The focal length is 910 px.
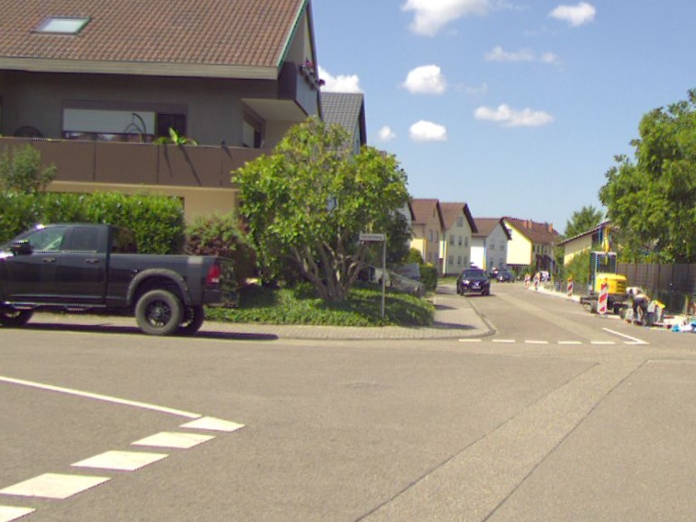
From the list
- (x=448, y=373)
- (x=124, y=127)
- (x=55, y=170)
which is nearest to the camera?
(x=448, y=373)

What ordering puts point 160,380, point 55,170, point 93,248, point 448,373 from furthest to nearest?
point 55,170 → point 93,248 → point 448,373 → point 160,380

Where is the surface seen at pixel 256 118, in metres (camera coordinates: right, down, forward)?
(-3.04, -4.70, 31.68)

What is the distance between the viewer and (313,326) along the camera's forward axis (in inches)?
821

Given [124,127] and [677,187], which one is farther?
[677,187]

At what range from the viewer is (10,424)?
7923 millimetres

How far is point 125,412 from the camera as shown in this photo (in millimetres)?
8453

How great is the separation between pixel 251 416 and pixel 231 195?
20.8 meters

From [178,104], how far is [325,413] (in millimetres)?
21575

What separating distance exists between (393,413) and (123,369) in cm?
406

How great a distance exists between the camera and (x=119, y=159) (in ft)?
88.8

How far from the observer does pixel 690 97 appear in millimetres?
44808

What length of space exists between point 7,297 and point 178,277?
325 cm

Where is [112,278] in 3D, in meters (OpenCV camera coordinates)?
(-4.37, 0.33, 17.58)

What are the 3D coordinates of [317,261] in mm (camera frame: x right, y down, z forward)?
(-701, 7, 22220)

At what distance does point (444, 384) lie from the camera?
35.5ft

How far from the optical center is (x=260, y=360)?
12679 millimetres

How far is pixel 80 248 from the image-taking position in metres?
17.9

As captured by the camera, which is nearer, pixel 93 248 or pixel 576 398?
pixel 576 398

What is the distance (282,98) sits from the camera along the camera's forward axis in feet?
94.6

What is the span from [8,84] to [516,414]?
24.6 m

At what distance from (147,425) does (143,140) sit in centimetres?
2110

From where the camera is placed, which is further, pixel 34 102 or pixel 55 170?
pixel 34 102
